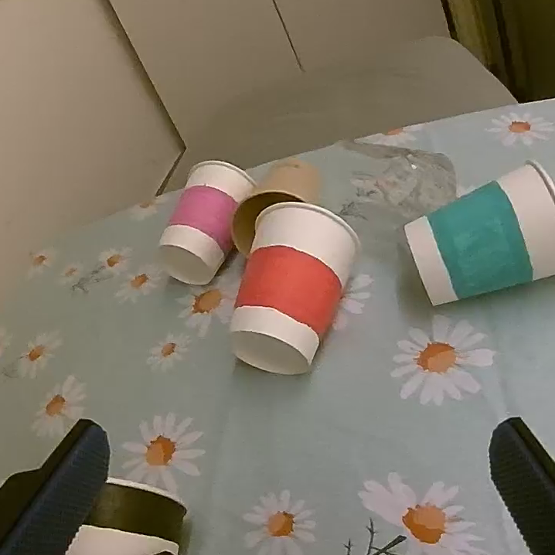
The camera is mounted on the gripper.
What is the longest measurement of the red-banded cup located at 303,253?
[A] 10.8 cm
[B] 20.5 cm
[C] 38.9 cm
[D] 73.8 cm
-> [A] 10.8 cm
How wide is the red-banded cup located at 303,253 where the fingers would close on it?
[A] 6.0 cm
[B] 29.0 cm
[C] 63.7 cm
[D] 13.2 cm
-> [A] 6.0 cm
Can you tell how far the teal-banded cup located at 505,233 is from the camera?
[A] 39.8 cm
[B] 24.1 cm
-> [B] 24.1 cm
